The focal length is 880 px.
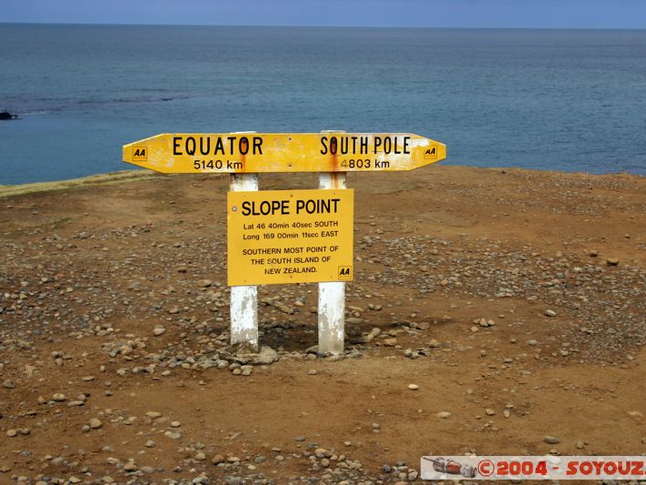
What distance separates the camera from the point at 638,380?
27.4 feet

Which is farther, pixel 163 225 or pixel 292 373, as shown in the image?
pixel 163 225

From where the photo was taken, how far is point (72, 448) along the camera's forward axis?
22.7 feet

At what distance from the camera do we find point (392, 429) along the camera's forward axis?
23.9 ft

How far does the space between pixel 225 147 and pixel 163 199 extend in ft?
24.1

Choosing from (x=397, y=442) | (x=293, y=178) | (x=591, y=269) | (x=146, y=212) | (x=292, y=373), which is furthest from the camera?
(x=293, y=178)

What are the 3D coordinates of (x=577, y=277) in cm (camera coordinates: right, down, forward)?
(329, 46, 1134)

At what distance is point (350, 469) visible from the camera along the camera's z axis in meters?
6.66

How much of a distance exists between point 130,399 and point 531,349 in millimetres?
4068

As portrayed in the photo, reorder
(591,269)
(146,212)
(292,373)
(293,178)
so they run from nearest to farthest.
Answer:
(292,373)
(591,269)
(146,212)
(293,178)

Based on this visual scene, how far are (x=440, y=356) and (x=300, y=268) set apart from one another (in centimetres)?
167

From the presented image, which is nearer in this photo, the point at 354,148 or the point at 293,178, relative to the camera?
the point at 354,148

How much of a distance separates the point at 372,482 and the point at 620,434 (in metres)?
2.23

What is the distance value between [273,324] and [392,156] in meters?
2.39

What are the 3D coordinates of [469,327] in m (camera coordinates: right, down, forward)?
(1.61, 0.93, 9.68)

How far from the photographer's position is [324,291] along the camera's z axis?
8.93 meters

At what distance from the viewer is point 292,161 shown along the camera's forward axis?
854 cm

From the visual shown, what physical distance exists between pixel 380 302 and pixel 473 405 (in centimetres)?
290

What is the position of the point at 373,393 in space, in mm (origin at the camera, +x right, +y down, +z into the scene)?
(460, 1364, 7947)

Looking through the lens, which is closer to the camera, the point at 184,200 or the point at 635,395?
the point at 635,395

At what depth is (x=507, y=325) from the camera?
32.0 ft

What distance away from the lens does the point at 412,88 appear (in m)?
78.3

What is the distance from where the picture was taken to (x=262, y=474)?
21.5 feet
